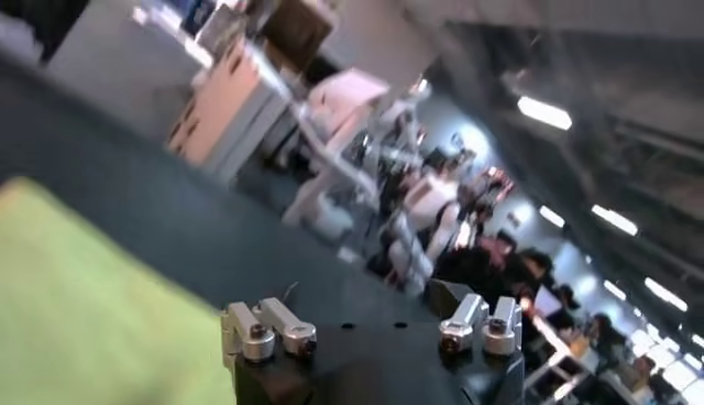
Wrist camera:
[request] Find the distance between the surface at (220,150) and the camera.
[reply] Roughly 114.3 cm.
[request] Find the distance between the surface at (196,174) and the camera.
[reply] Roughly 49.6 cm.
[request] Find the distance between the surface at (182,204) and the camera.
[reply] Roughly 42.1 cm.
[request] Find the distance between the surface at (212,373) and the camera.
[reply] Roughly 27.7 cm.
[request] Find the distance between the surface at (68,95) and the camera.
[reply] Roughly 41.7 cm.
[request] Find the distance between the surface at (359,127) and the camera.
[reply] Roughly 141.9 cm.
